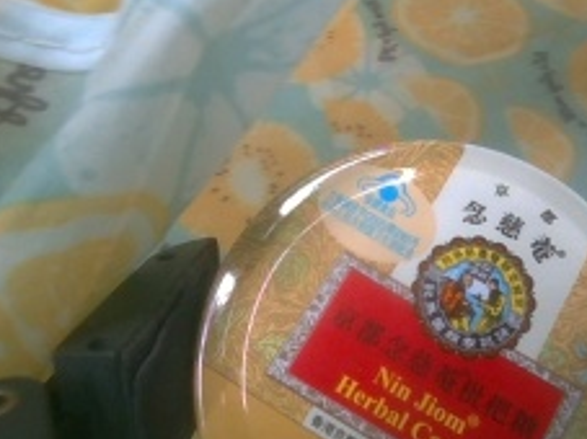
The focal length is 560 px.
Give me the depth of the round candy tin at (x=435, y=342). Measured from the camera, the round candy tin at (x=435, y=342) is 0.070 m away.
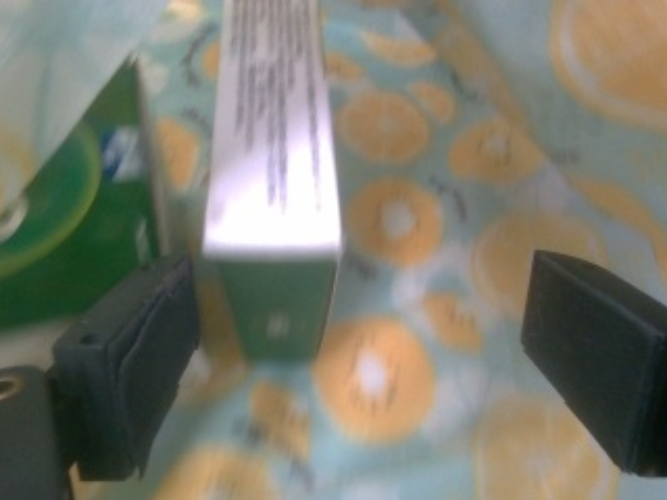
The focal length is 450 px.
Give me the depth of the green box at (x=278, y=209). Measured from the camera, the green box at (x=278, y=209) is 0.096 m away.
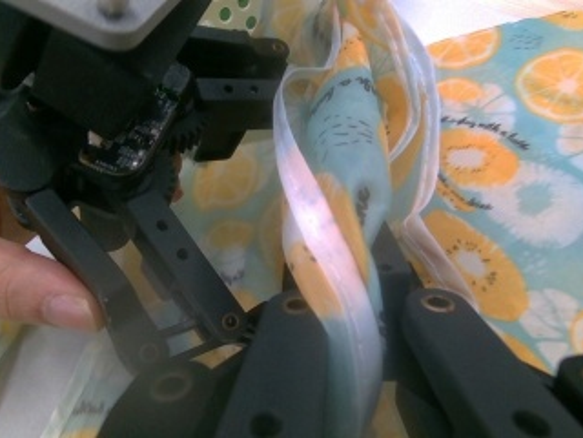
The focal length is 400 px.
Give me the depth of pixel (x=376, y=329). Measured from the camera, pixel (x=376, y=329) is 0.075 m away.
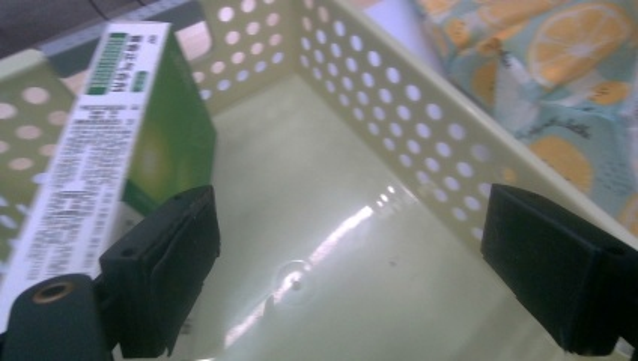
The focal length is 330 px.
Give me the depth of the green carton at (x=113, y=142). Measured from the camera, the green carton at (x=113, y=142) is 0.118 m away.
